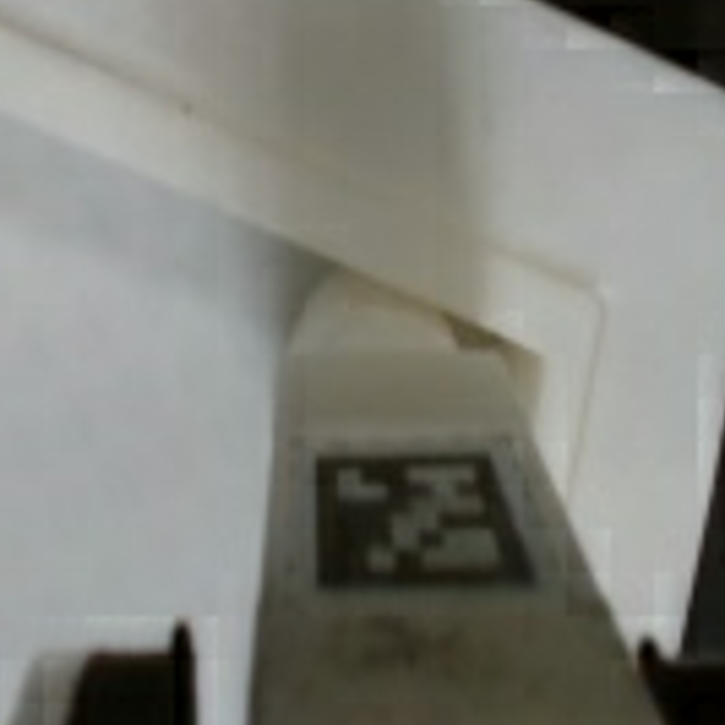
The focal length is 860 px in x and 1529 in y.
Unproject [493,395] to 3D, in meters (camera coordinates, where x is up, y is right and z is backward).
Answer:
(-0.002, 0.016, -0.109)

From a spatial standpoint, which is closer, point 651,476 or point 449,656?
point 449,656

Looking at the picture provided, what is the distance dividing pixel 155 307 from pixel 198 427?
0.57 inches

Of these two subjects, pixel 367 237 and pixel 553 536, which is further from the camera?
pixel 367 237

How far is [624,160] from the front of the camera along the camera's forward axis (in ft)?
0.403

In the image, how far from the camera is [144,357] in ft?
0.497

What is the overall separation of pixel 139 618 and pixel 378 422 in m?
0.072

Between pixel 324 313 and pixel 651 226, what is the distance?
52mm

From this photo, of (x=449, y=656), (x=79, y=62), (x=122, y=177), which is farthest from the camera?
(x=122, y=177)

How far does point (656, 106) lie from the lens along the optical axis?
12.2 centimetres

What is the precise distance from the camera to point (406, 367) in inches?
4.61

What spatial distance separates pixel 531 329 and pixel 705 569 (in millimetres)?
60

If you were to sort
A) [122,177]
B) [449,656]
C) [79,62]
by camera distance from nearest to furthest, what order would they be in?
[449,656] < [79,62] < [122,177]

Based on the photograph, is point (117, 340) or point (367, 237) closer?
point (367, 237)

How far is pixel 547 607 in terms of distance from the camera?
0.070 m

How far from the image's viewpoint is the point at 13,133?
144mm

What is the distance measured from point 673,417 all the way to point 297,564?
7.5cm

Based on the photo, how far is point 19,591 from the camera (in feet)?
0.515

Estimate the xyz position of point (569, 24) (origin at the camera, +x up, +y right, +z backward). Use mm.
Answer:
(27, 29, -120)

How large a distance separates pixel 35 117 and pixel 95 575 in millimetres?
57

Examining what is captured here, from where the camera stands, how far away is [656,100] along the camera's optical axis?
122 mm

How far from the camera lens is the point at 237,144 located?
120mm

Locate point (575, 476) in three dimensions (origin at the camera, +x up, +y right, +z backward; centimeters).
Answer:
(-1.0, 3.2, -12.9)
